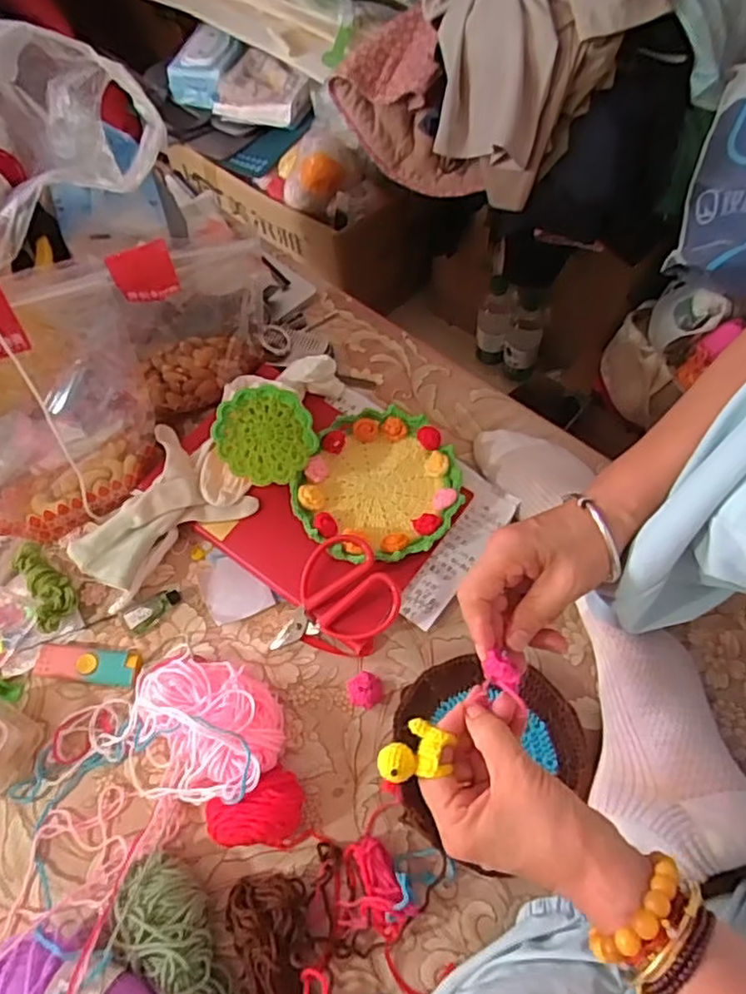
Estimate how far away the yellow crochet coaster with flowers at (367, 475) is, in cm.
55.8
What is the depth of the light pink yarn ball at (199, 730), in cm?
46.4
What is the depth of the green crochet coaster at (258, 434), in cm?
52.7
